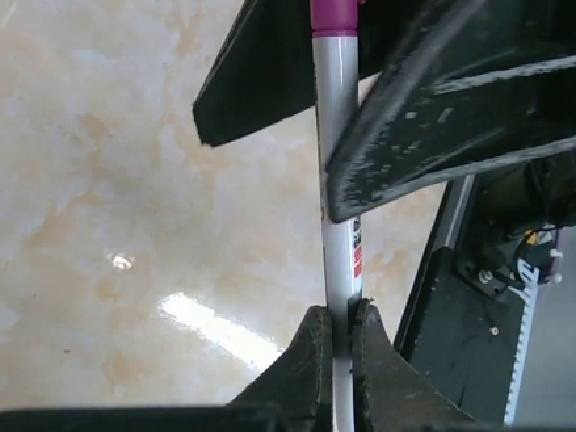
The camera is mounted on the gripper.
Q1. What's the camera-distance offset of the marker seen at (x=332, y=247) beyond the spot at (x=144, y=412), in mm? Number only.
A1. 95

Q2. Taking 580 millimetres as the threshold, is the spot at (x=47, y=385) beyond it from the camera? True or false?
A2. False

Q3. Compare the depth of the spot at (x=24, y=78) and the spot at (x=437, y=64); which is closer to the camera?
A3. spot at (x=437, y=64)

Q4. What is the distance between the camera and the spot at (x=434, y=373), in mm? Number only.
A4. 418

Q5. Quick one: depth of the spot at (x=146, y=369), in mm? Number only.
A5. 319

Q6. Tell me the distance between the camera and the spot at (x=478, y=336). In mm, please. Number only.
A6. 454

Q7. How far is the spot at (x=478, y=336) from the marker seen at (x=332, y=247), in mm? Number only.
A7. 378

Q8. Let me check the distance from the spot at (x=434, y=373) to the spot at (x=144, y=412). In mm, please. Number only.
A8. 423

